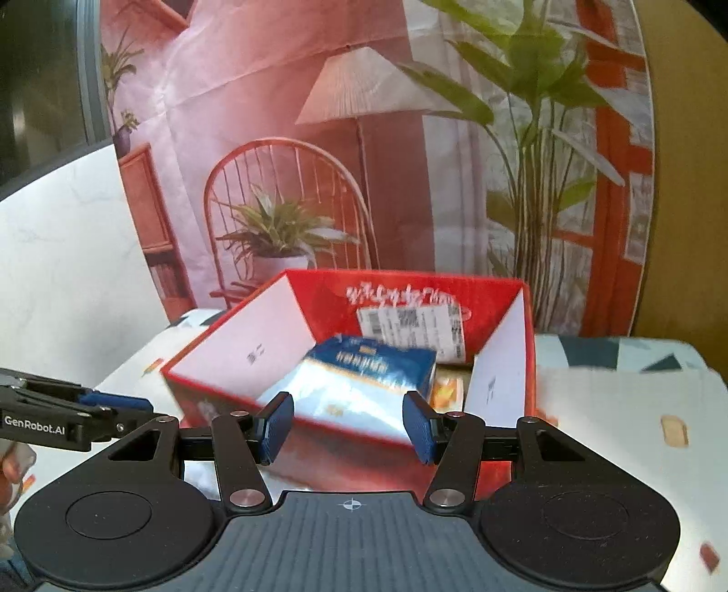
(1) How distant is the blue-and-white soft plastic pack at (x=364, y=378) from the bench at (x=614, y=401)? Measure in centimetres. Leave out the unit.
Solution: 30.5
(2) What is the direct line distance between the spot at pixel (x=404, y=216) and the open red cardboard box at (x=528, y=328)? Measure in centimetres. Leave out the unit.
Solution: 36.5
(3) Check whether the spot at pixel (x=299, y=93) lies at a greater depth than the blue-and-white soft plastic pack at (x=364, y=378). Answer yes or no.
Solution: yes
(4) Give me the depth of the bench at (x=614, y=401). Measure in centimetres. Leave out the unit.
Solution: 30.0
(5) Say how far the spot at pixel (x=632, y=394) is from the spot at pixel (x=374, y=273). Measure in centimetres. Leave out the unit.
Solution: 36.4
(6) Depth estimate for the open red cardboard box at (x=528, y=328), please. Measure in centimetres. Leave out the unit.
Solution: 25.4
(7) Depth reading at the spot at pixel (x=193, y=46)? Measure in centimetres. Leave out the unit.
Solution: 50.7
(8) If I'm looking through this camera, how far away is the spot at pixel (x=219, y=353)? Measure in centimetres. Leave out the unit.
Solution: 34.2
